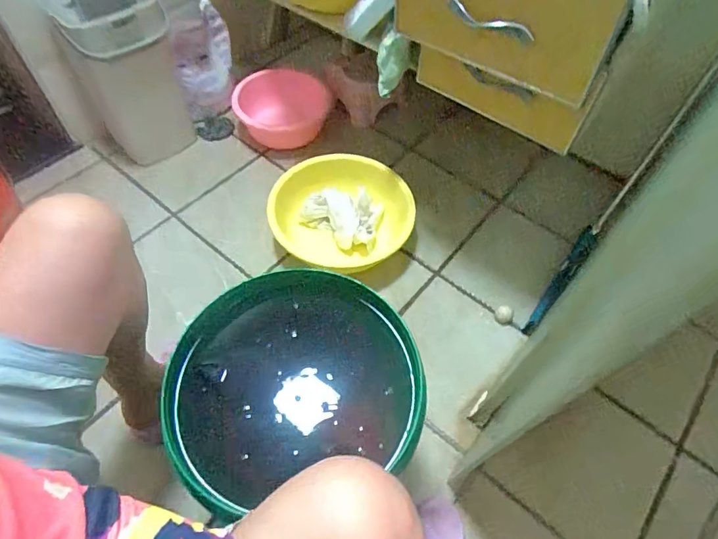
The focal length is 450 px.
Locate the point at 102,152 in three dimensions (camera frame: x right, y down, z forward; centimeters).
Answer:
(-69.7, -31.7, 121.9)

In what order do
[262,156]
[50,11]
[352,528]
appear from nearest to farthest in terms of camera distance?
[352,528] < [50,11] < [262,156]

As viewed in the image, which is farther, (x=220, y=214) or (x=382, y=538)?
(x=220, y=214)

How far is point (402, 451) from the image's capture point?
52.4 cm

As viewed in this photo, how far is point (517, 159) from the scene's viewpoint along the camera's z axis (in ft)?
3.558

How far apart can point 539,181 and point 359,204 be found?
0.452 meters

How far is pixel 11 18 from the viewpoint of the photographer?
1.046m

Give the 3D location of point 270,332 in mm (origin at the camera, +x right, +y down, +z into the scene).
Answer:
(-114, 82, 576)

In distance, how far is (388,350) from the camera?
22.09 inches

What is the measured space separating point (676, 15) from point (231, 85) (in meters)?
1.041

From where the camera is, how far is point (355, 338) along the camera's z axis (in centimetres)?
57.3

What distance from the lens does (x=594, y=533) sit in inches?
33.27

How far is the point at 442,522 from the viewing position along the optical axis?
2.410 ft

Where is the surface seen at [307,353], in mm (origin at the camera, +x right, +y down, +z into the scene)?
(-67, 108, 577)

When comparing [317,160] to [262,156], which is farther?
[262,156]

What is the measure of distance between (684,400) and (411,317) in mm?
552

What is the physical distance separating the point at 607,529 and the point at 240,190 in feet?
3.495

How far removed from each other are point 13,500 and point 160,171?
1.107 metres

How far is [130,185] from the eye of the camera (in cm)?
121.7

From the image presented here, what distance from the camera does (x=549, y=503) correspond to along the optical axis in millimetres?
880

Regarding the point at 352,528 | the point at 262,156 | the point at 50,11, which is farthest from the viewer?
the point at 262,156

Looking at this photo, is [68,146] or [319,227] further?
[68,146]

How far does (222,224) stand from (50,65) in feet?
1.925
